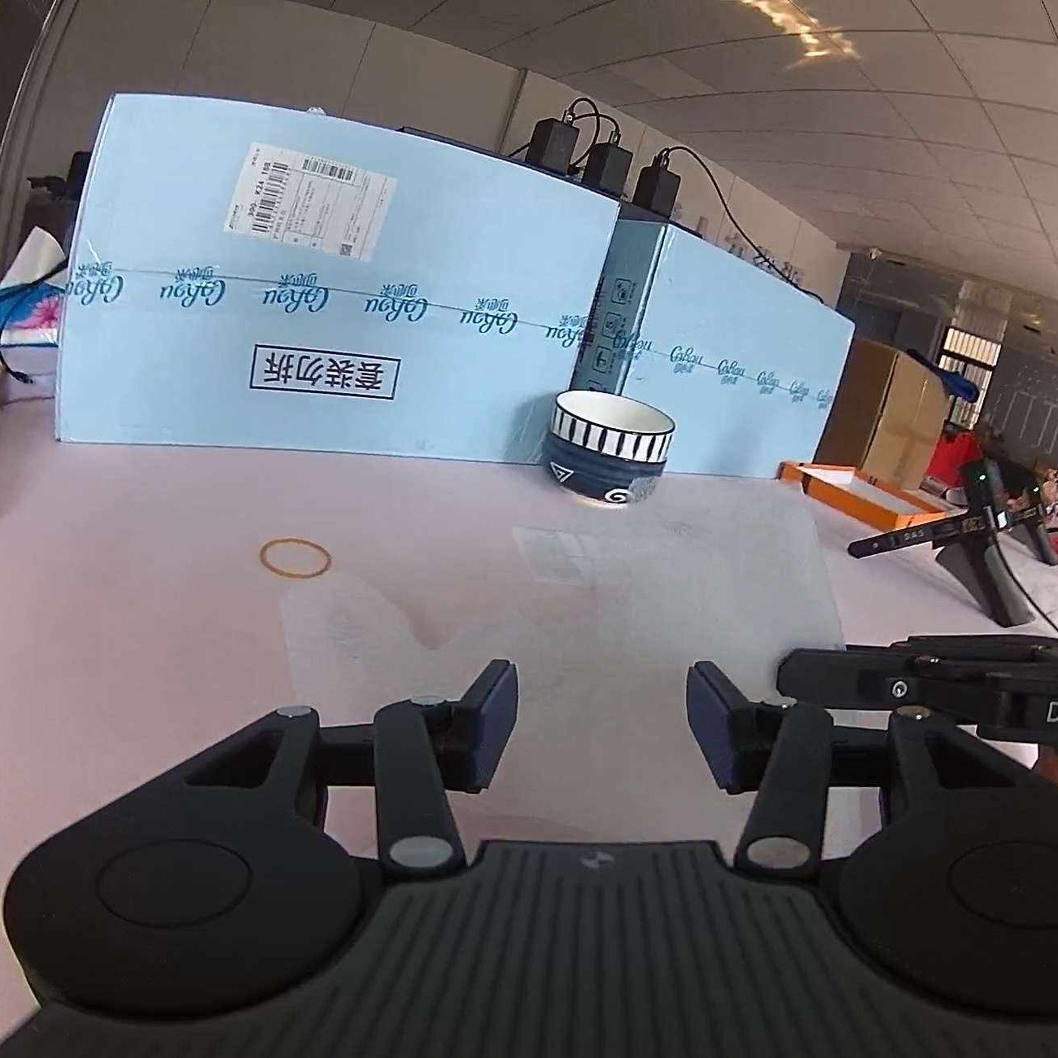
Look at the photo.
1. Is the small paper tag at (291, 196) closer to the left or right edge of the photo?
left
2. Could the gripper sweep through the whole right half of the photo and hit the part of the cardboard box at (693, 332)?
yes
